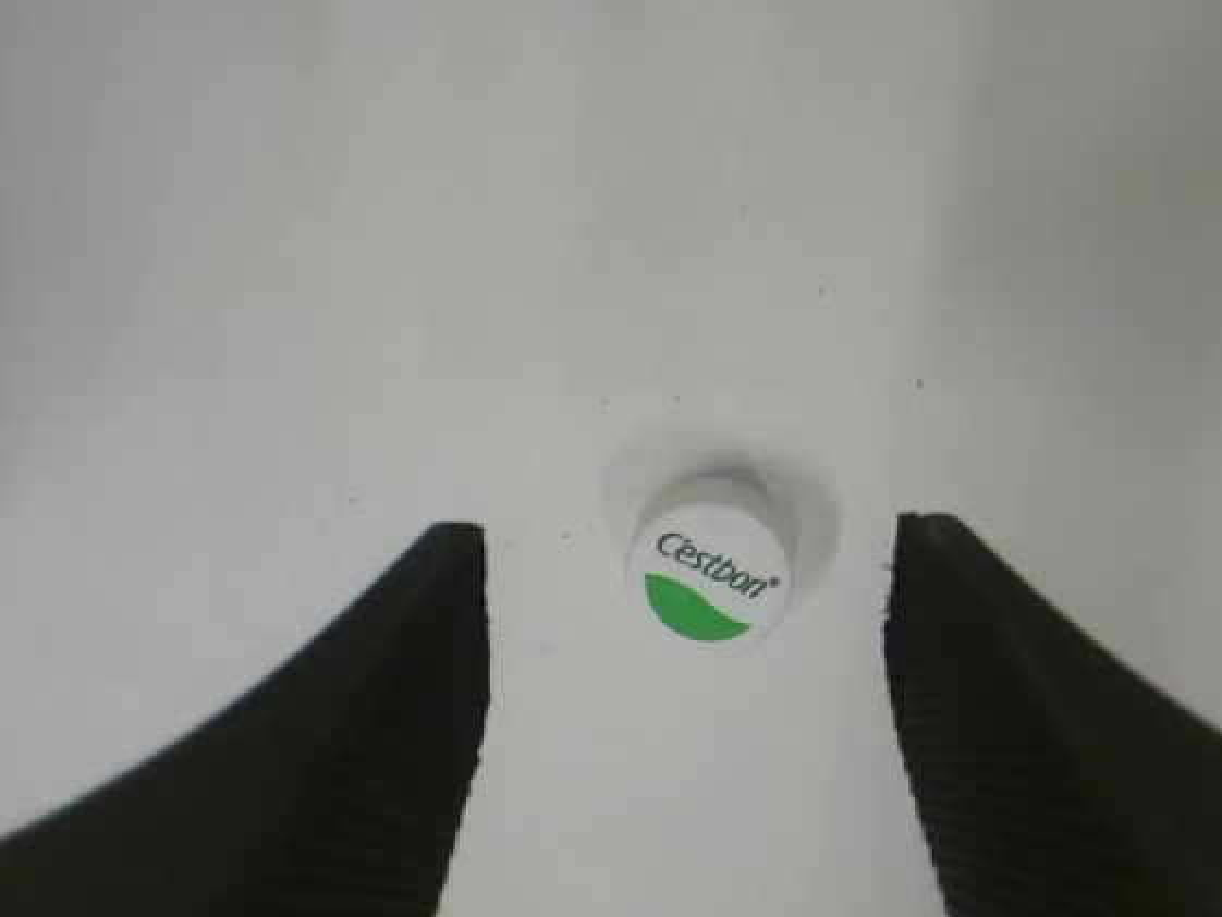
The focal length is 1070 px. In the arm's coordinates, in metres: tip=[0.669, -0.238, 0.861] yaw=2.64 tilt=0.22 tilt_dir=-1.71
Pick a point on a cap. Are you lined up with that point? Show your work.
Cap: at (711, 580)
Going straight down, the gripper lands at: (705, 500)
Gap right in the picture ≈ 0.001 m
Gap up in the picture ≈ -0.012 m
Picture right, in the arm's axes = (cos(yaw), sin(yaw)) = (cos(2.64), sin(2.64)) = (-0.877, 0.481)
Picture up, in the arm's axes = (-sin(yaw), cos(yaw)) = (-0.481, -0.877)
Move = gap right × picture right + gap up × picture up = 0.001 × (-0.877, 0.481) + (-0.012) × (-0.481, -0.877) = (0.005, 0.011) m
Target = tip + move = (0.669, -0.238) + (0.005, 0.011) = (0.674, -0.227) m
Length of the move = √(0.005² + 0.011²) = 0.012 m
Lined up (within 0.02 m)? 0.012 < 0.02, so yes
